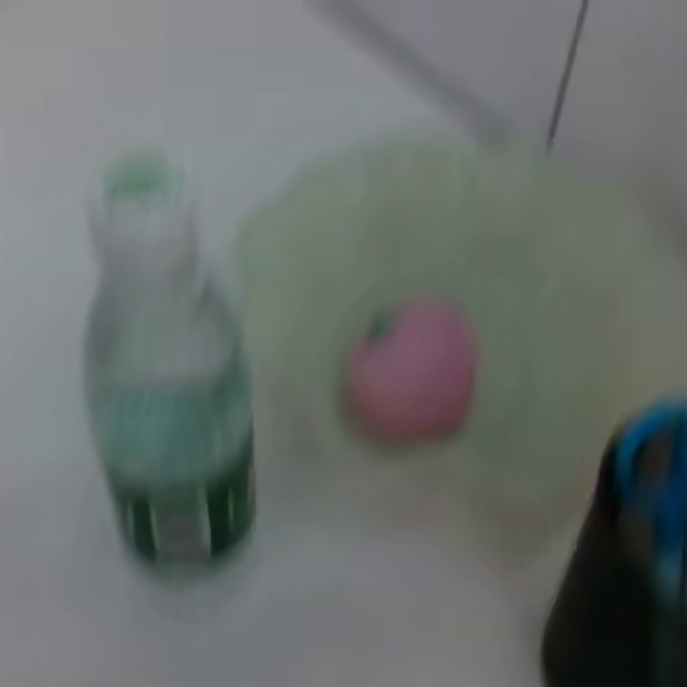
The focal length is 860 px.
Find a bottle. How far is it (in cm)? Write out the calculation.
Pixel: (169, 430)
Endpoints: (85, 371), (243, 347)
Apparent size = √((243 − 85)² + (371 − 347)²) = 160 px
Physical size ≈ 5.7 cm
Depth = focal length × physical size / apparent size = 860 × 5.7 / 160 = 30.6 cm
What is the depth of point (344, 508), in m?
0.410
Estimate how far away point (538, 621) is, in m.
0.370
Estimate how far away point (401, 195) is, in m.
0.489
